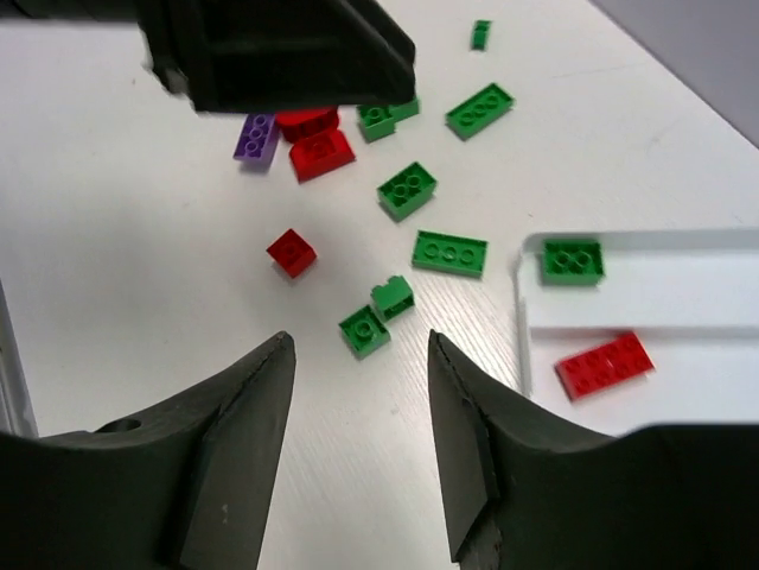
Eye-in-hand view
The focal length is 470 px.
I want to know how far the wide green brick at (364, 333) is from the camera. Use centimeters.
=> 39.8 centimeters
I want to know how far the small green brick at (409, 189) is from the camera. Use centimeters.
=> 43.5 centimeters
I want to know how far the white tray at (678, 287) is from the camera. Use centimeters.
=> 38.8 centimeters
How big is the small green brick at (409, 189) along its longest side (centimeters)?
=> 5.4 centimeters
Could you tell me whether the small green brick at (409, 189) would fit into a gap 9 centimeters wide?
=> yes
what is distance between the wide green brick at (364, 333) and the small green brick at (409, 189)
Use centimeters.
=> 14.2 centimeters
